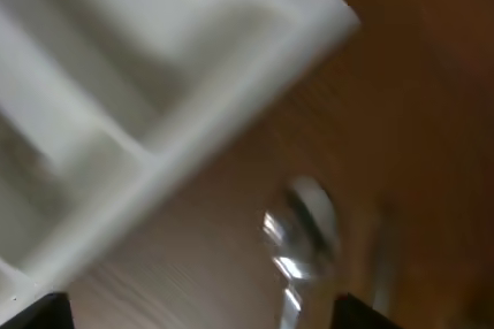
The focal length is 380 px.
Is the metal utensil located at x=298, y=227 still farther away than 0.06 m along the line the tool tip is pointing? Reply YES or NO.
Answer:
YES.
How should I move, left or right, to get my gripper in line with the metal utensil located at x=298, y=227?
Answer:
right
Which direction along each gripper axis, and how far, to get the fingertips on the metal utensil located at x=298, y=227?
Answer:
Right by 0.068 m, down by 0.067 m, forward by 0.145 m.
